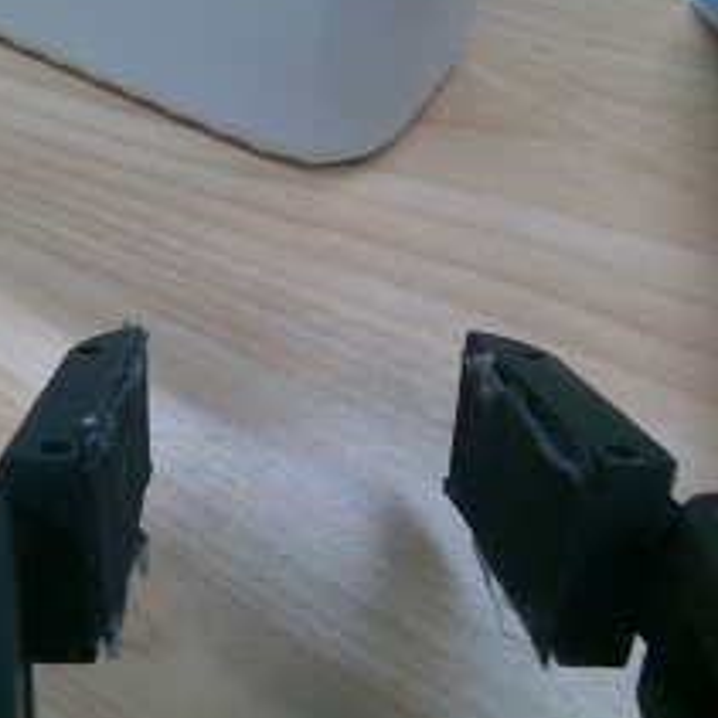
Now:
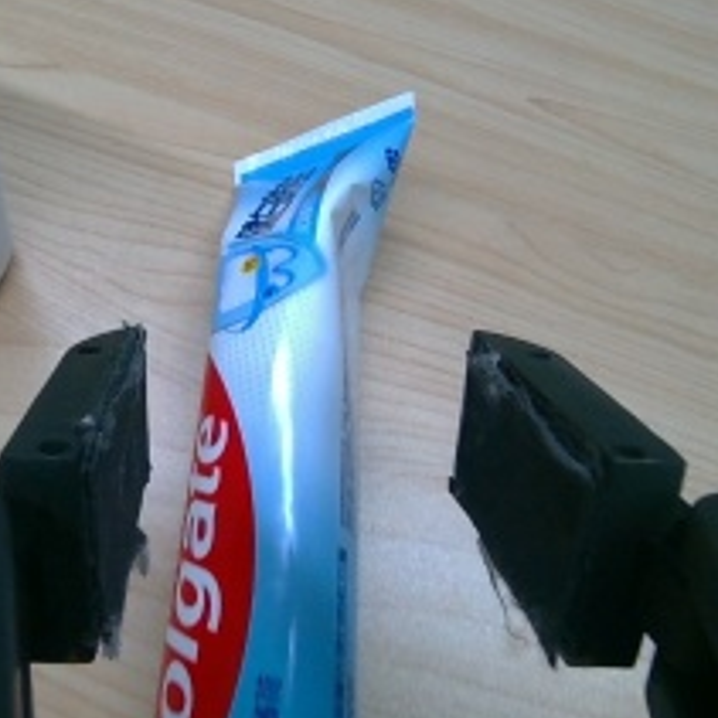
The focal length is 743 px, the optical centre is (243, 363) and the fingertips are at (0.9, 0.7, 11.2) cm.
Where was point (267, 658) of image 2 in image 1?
out of view
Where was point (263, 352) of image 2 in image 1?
out of view
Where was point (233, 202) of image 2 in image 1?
[700, 8]
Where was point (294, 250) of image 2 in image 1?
out of view
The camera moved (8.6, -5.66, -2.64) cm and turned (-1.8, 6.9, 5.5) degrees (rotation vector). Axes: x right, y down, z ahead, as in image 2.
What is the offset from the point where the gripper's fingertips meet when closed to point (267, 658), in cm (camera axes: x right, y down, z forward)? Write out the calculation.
Same point in image 1: out of view, so can't triangulate
Estimated depth ≈ 12.3 cm
Right of the camera = (x − centre x) × depth / focal length = (267 − 243) × 12.3 / 743 = 0.4 cm
Down from the camera = (y − centre y) × depth / focal length = (658 − 363) × 12.3 / 743 = 4.9 cm
Offset = (right, down, depth) − fingertips = (0.4, 4.9, 12.3) − (0.9, 0.7, 11.2) = (-0.5, 4.2, 1.1) cm
Would the fingertips close on that exact spot? no
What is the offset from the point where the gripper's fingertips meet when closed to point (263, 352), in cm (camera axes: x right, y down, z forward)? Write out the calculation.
Same point in image 1: out of view, so can't triangulate
Estimated depth ≈ 15.5 cm
Right of the camera = (x − centre x) × depth / focal length = (263 − 243) × 15.5 / 743 = 0.4 cm
Down from the camera = (y − centre y) × depth / focal length = (352 − 363) × 15.5 / 743 = -0.2 cm
Offset = (right, down, depth) − fingertips = (0.4, -0.2, 15.5) − (0.9, 0.7, 11.2) = (-0.5, -0.9, 4.3) cm
Would the fingertips close on that exact spot? no
